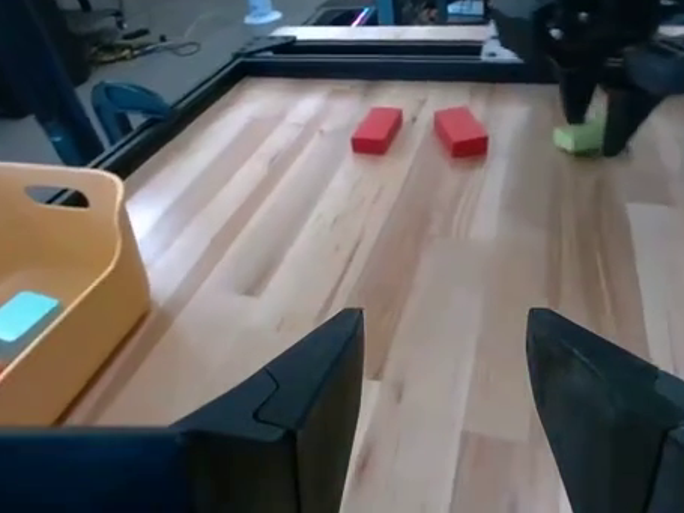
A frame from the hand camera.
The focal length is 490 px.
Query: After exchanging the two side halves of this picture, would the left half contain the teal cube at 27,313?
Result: no
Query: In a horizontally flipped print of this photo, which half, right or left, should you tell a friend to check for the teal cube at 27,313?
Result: right
